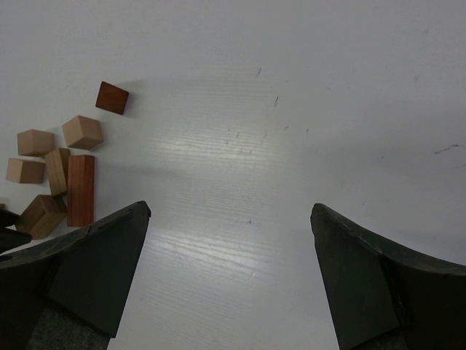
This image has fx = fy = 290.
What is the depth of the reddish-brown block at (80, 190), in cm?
34.6
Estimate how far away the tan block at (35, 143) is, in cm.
38.3
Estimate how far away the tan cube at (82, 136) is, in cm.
35.8
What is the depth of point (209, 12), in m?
0.315
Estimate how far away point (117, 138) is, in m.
0.352
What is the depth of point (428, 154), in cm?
23.4
